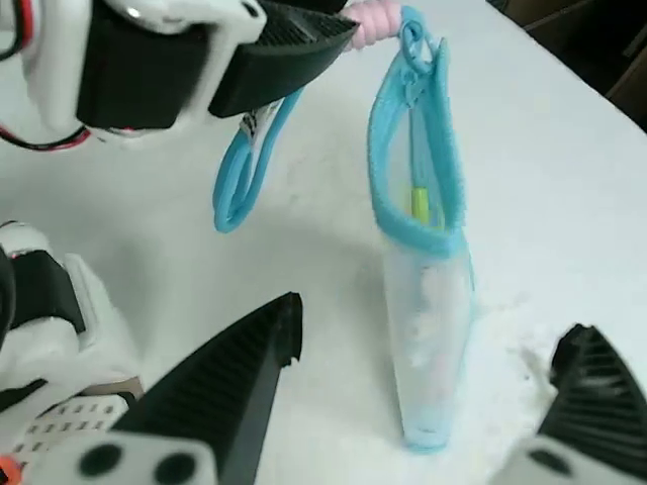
camera-to-point (280, 467) distance - 28.0 cm
distance from camera to point (488, 160) - 42.6 cm
point (169, 336) depth (from camera) - 30.9 cm
point (117, 236) or point (618, 445) in front - point (618, 445)
point (517, 385) z distance from camera - 32.2 cm
camera depth of point (568, 88) - 49.3 cm
3D distance between point (117, 236) and point (517, 385) - 30.9 cm
